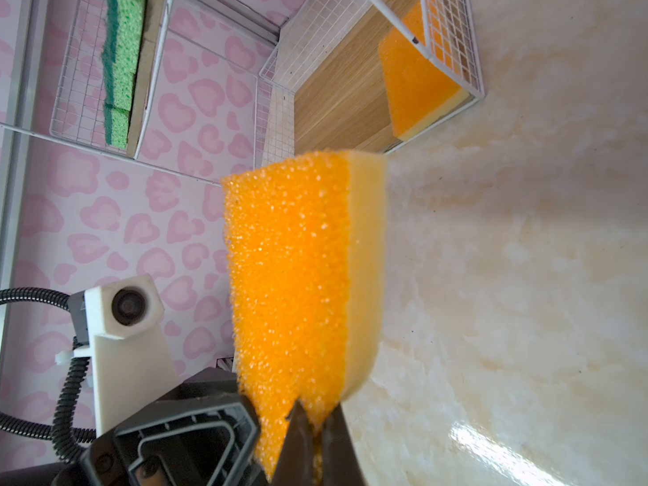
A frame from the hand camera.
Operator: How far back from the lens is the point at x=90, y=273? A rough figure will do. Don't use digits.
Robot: Fifty-five centimetres
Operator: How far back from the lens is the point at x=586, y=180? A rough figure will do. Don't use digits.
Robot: Twenty-one centimetres
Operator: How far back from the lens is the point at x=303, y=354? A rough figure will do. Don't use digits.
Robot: Nine centimetres
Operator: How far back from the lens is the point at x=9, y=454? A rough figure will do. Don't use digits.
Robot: Fifty centimetres
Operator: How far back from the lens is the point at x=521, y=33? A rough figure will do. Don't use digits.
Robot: Twenty-five centimetres
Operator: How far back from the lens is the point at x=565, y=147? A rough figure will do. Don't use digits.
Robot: Twenty-two centimetres
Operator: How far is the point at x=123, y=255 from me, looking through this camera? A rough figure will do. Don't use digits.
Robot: Fifty-eight centimetres
